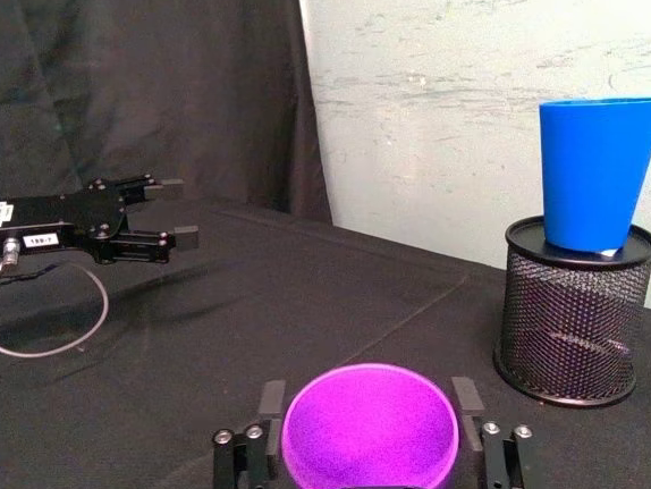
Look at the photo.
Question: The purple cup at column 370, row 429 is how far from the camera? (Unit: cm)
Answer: The depth is 16.6 centimetres.

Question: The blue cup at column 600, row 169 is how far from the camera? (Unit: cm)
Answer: The depth is 23.1 centimetres.

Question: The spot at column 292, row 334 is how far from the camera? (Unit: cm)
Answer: The depth is 37.9 centimetres.

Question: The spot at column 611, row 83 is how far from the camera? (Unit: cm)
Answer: The depth is 56.4 centimetres.

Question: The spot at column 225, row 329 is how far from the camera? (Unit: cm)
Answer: The depth is 39.4 centimetres.

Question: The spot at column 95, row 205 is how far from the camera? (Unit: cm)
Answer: The depth is 35.8 centimetres.

